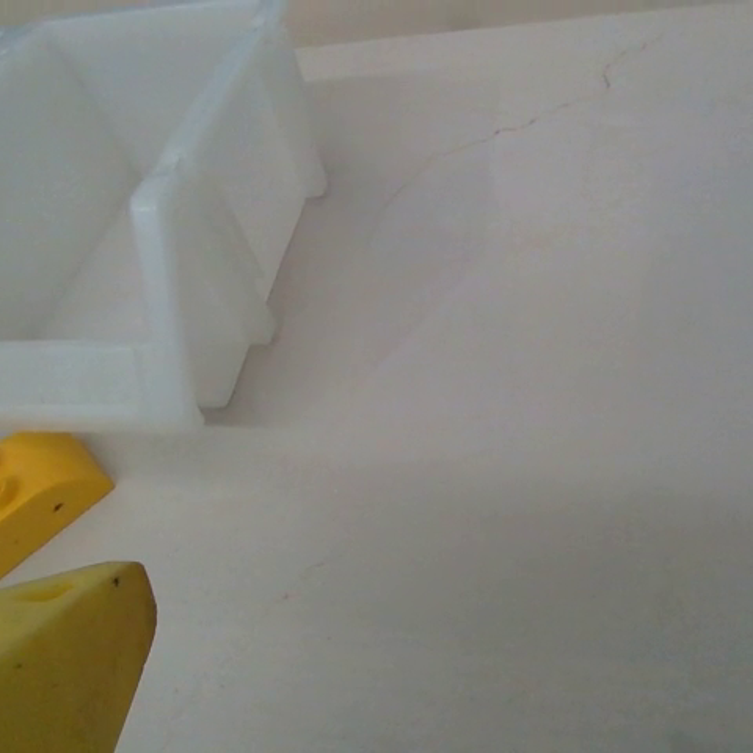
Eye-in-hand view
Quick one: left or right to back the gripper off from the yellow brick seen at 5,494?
Right
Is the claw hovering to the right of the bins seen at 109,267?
Yes
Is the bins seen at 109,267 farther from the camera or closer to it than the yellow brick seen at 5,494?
Farther
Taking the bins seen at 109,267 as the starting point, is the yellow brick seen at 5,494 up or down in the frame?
Down
